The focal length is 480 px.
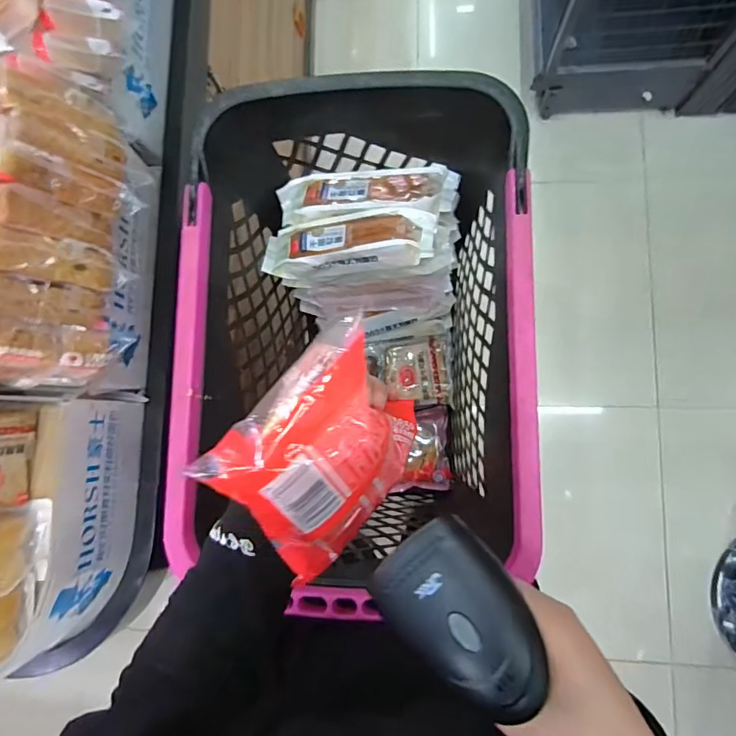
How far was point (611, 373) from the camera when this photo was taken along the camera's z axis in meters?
1.28

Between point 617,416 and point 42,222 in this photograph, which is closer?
point 42,222

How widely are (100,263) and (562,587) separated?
130.7 cm

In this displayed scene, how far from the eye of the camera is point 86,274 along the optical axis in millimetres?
445

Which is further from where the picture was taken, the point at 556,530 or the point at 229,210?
the point at 556,530

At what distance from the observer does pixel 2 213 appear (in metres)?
0.39

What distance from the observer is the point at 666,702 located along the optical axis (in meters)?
1.13

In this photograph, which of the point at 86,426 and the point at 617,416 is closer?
the point at 86,426

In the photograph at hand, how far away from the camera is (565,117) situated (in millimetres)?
1326

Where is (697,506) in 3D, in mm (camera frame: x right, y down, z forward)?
(860, 361, 1252)

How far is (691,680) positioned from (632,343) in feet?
2.67

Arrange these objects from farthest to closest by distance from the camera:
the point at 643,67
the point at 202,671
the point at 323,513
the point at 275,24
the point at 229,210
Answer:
1. the point at 643,67
2. the point at 275,24
3. the point at 229,210
4. the point at 202,671
5. the point at 323,513

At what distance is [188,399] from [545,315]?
110.6 centimetres

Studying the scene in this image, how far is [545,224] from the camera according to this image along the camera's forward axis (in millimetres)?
1324

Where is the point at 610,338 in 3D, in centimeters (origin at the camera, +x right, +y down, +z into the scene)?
(64.5, -7.9, 127.9)

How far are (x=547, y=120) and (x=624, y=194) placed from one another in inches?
11.39

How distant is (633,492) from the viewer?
4.035 feet

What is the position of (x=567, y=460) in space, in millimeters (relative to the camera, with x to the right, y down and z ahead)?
(542, 251, 1302)

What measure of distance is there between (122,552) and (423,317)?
559 mm

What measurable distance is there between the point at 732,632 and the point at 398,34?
184.1 centimetres

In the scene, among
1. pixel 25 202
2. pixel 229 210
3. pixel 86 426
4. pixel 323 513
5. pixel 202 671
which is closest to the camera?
pixel 323 513

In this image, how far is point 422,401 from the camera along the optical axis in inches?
32.94

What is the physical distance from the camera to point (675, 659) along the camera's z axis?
1146 mm
